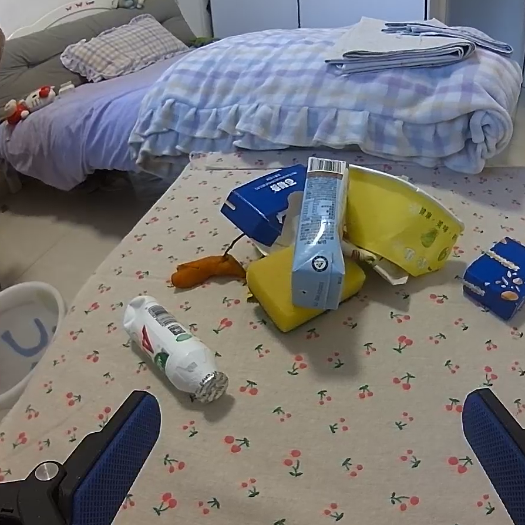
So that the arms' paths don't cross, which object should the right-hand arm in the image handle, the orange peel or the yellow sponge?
the yellow sponge
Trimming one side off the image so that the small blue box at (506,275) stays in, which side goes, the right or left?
left
